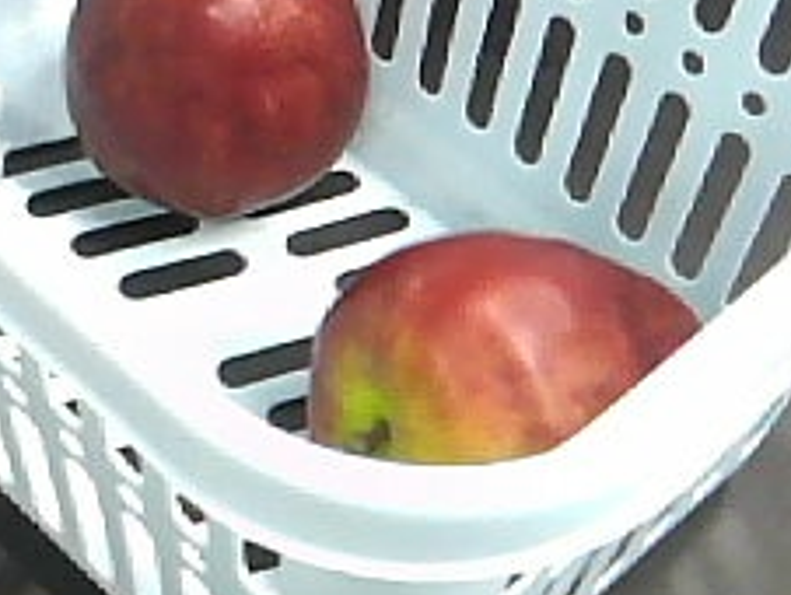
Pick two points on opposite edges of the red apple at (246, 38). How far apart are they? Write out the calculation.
Actual size: about 7.1 cm
Endpoints: (68, 38), (365, 38)
Size in the image = 365 - 68 = 297 px
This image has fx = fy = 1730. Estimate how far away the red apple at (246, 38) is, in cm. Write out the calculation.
Distance = focal length * actual size / size in the image = 1730 * 7.1 / 297 = 41.4 cm
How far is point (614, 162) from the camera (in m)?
0.406
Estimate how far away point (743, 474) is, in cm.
40.1
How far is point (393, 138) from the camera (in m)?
0.453
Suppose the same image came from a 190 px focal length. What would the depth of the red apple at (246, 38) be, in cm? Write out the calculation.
Distance = focal length * actual size / size in the image = 190 * 7.1 / 297 = 4.5 cm
